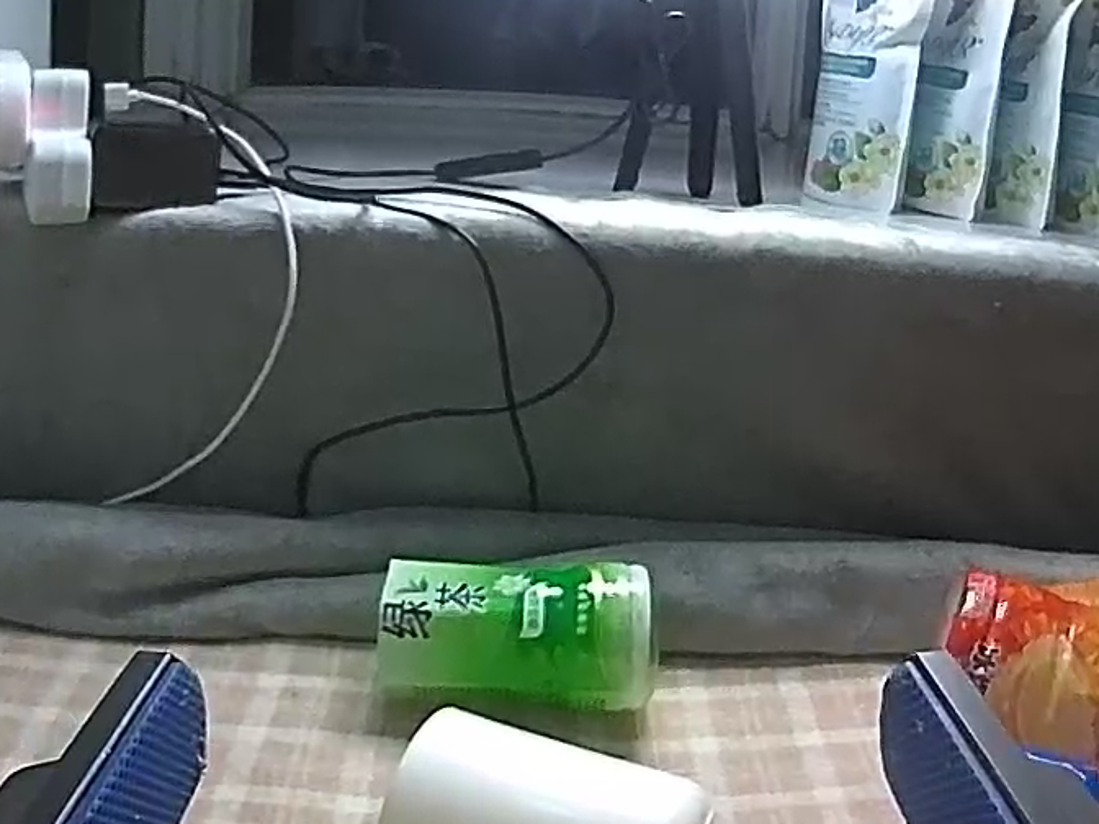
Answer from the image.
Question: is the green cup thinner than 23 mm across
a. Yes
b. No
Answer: b. No

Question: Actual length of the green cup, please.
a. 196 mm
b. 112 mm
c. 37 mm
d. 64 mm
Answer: b. 112 mm

